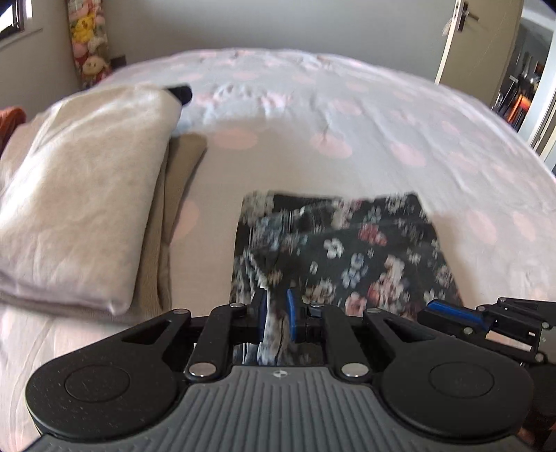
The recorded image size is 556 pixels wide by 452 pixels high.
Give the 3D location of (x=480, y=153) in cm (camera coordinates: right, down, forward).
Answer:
(49.7, -19.0, 47.8)

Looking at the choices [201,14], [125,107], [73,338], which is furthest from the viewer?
[201,14]

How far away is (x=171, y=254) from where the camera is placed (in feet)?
0.849

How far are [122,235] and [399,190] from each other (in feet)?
1.161

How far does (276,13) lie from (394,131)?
133.7 cm

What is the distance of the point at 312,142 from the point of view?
407mm

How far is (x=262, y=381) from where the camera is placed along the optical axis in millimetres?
57

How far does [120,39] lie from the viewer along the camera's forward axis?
3.781ft

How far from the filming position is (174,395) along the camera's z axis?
0.159ft

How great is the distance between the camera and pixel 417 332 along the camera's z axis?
0.077 metres

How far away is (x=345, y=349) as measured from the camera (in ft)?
0.228

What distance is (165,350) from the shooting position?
6.7 centimetres

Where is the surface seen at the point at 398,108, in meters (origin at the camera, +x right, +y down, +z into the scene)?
(0.306, -0.312, 0.562)

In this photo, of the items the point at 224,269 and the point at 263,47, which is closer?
the point at 224,269

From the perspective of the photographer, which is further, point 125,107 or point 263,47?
point 263,47

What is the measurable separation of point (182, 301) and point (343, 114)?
459 mm

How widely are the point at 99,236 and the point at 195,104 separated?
1.313ft

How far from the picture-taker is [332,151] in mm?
397

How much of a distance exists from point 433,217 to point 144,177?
368mm

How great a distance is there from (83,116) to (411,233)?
1.350 feet

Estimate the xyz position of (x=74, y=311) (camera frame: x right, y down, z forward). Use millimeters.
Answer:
(-199, 78, 187)

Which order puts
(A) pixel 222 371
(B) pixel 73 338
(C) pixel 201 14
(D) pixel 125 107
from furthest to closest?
(C) pixel 201 14
(D) pixel 125 107
(B) pixel 73 338
(A) pixel 222 371

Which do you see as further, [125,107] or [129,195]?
[125,107]
